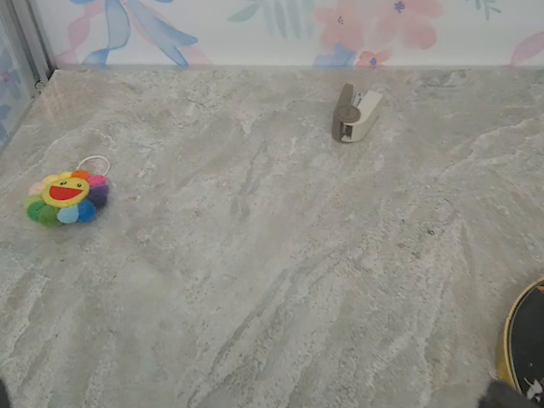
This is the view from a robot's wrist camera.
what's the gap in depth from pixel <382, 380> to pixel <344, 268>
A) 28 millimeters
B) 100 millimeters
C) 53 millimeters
C
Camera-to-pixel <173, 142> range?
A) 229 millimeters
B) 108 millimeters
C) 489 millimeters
C
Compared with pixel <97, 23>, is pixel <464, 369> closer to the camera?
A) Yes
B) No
A
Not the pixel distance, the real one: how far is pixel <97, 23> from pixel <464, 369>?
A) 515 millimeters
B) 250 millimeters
A
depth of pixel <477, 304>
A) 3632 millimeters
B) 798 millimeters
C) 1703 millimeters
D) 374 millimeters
D
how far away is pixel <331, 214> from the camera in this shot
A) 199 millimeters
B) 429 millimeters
B
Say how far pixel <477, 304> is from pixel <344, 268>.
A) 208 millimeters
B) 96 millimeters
B
